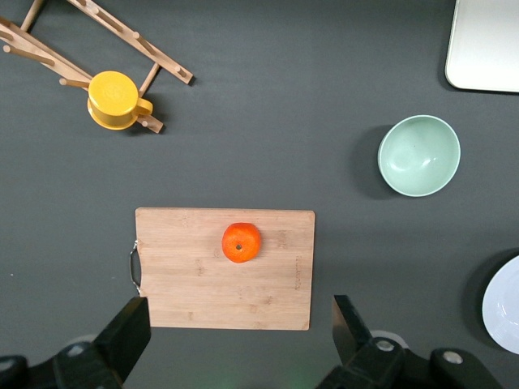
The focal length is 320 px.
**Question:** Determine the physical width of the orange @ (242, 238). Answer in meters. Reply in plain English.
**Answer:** In reality, the orange @ (242, 238) is 0.067 m wide.

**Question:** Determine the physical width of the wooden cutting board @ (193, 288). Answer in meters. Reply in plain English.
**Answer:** In reality, the wooden cutting board @ (193, 288) is 0.329 m wide.

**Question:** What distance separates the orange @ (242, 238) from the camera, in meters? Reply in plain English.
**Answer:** In this image, the depth of the orange @ (242, 238) is roughly 0.535 m.

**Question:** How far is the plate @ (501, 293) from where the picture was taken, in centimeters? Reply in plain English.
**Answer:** The z-distance from the camera to the plate @ (501, 293) is 59.3 cm.

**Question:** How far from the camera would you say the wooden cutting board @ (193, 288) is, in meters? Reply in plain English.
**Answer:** The wooden cutting board @ (193, 288) has a depth from the camera of 0.609 m.

